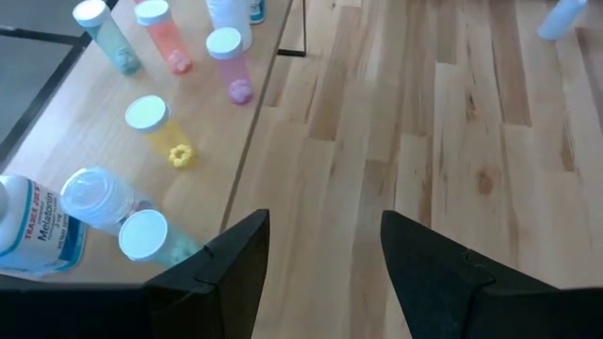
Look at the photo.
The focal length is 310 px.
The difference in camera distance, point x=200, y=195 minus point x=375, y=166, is -167 millimeters.
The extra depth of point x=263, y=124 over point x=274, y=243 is 76 millimeters.
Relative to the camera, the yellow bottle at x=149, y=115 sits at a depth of 195 millimeters.
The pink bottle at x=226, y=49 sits 219 millimeters from the camera.
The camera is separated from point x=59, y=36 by 1803 millimeters.
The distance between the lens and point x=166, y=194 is 236 millimeters.
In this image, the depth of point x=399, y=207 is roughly 375 millimeters.
